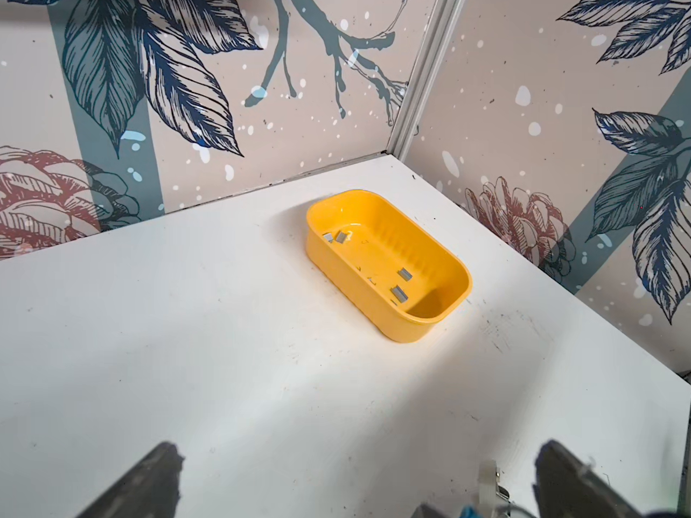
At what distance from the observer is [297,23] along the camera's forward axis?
55.0 cm

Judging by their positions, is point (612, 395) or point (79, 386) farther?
point (612, 395)

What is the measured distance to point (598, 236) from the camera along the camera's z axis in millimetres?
668

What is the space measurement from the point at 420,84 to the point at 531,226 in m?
0.380

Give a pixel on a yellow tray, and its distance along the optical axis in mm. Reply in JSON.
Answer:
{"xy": [400, 329], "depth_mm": 467}

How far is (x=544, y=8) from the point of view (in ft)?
1.968

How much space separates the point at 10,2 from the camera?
33.9 centimetres

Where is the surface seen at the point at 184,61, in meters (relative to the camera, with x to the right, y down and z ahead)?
(-0.209, -0.241, 0.474)

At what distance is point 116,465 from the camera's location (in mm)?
326

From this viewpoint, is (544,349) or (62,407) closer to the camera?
(62,407)

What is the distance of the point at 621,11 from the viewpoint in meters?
0.529

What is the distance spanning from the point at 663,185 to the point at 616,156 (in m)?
0.080

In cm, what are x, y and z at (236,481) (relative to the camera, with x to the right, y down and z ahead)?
(-9.9, 18.9, 34.0)

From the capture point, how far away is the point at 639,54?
53.2 centimetres

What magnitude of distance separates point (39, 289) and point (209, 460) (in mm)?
267

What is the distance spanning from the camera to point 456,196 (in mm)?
854

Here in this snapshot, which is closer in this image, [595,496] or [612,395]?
[595,496]

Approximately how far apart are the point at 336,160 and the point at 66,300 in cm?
54.4
